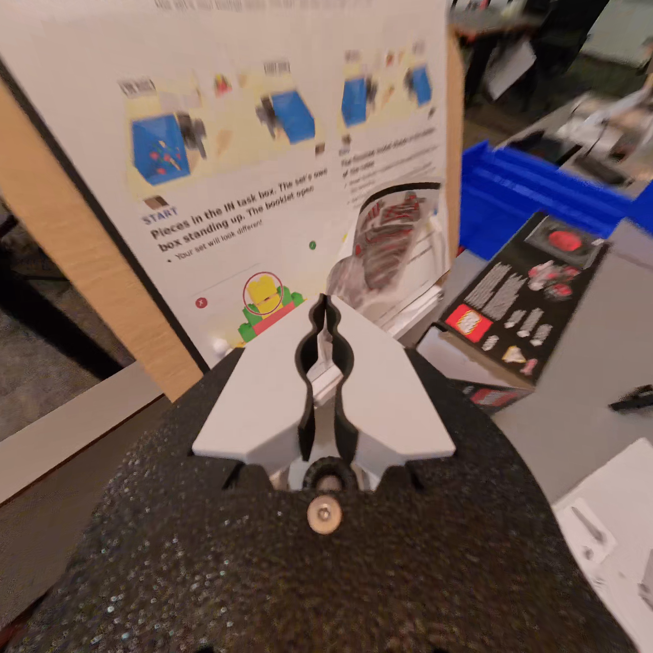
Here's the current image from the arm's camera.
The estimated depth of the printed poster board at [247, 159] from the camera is 15 centimeters.
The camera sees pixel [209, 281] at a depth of 16 centimeters.
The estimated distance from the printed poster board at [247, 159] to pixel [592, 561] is 45 centimeters.
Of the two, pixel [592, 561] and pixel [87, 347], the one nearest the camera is pixel [592, 561].
